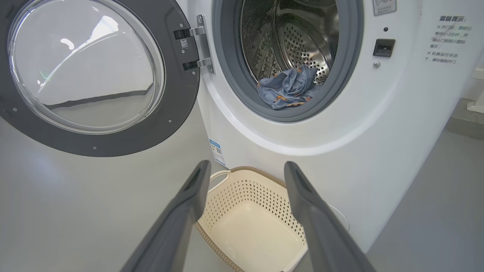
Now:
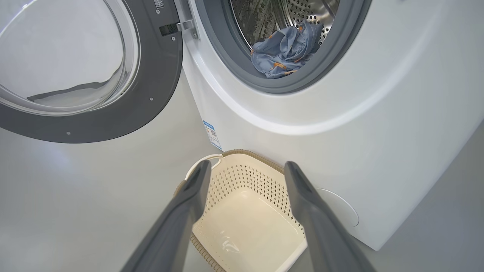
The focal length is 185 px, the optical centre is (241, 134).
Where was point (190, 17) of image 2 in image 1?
[208, 56]
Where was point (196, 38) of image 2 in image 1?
[212, 72]
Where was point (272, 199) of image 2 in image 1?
[274, 211]
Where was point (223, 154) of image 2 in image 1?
[231, 170]
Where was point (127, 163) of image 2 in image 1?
[134, 177]
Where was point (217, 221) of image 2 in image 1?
[225, 231]
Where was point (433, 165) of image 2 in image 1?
[400, 181]
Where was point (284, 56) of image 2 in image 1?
[286, 91]
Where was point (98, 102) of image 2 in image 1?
[127, 124]
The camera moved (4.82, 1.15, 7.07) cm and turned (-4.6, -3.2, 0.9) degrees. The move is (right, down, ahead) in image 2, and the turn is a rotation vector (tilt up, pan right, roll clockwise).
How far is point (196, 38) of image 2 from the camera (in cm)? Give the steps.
Same point in image 1: (212, 72)
Lens distortion: small
Without the rotation = (212, 72) rotated by (4.6, 3.2, -0.9) degrees = (221, 56)
Parallax in x = 221 - 196 = 25 px
Pixels from centre = 221 - 241 = -20 px
Depth = (focal length * move right - pixels from centre * move ahead) / parallax = (185 * 4.82 - (-20) * 7.07) / 25 = (891.7 - (-141.4)) / 25 = 1033.1 / 25 = 41.3 cm
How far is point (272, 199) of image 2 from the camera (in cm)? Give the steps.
Same point in image 1: (274, 211)
Lens distortion: small
Without the rotation = (274, 211) rotated by (4.6, 3.2, -0.9) degrees = (285, 194)
Parallax in x = 285 - 272 = 13 px
Pixels from centre = 285 - 241 = 44 px
Depth = (focal length * move right - pixels from centre * move ahead) / parallax = (185 * 4.82 - 44 * 7.07) / 13 = (891.7 - 311.08) / 13 = 580.62 / 13 = 44.7 cm
